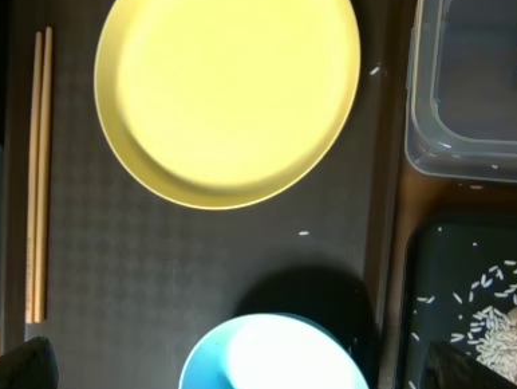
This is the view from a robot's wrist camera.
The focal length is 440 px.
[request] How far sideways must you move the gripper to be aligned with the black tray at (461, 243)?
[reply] 14 centimetres to the right
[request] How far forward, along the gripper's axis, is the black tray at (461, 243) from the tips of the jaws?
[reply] 16 centimetres
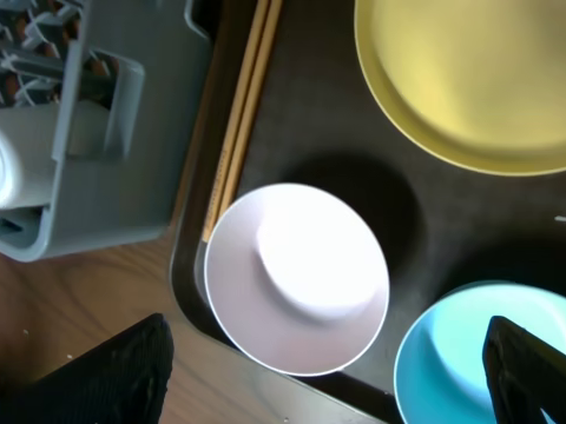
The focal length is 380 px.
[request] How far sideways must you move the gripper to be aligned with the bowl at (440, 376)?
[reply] 8 centimetres to the right
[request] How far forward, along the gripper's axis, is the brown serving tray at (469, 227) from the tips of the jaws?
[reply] 14 centimetres
